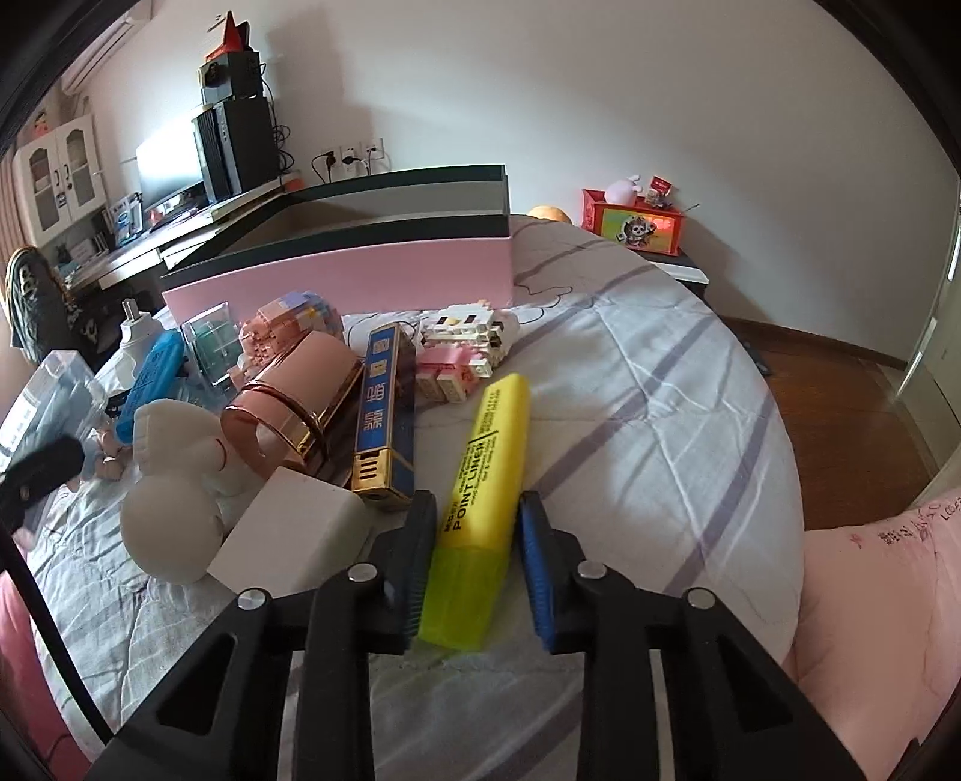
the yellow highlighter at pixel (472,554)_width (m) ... 0.020
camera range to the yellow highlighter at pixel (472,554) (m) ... 0.095
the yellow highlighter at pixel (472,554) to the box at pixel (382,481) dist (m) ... 0.038
